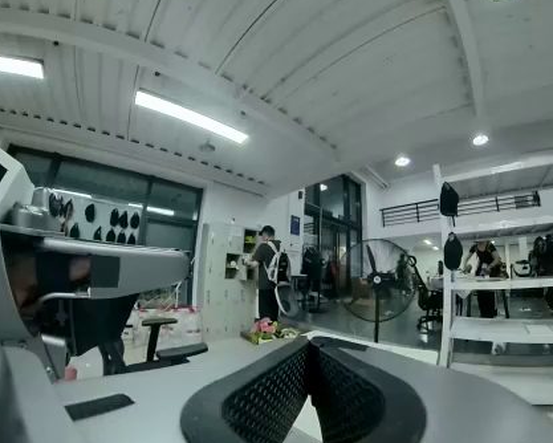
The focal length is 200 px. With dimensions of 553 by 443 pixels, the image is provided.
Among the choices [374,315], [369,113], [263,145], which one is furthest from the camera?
[263,145]

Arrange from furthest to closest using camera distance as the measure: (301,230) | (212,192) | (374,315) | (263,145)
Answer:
1. (301,230)
2. (212,192)
3. (263,145)
4. (374,315)

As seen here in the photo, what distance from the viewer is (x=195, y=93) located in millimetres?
1989

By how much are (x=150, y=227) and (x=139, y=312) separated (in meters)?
1.38

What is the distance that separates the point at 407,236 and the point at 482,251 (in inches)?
185.57

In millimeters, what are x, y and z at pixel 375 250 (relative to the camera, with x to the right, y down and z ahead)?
(936, 263, 1729)

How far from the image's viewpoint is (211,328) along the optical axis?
2775 millimetres

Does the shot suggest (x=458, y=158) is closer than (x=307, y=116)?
No

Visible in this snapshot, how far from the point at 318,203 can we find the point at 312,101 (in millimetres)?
3939

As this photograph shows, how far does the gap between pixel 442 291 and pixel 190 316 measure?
11.770 ft

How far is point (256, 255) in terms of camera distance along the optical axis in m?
2.82

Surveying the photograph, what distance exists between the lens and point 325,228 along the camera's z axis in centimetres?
573.7

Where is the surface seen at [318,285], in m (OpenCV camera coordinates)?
(0.983, 1.524, 4.503)

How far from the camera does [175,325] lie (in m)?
2.50

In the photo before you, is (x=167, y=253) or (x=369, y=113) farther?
(x=369, y=113)

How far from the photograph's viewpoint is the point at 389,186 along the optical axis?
7.50 m

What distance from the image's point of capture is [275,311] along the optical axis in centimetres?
262.8

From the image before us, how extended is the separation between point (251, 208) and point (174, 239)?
1534 mm

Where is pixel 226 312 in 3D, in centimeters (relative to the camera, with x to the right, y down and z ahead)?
(-82.1, 140.2, 296.6)

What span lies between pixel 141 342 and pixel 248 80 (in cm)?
344.8

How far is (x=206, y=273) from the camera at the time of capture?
114.95 inches

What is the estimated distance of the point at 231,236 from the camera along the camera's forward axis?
325.0cm

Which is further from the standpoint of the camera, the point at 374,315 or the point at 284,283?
the point at 284,283
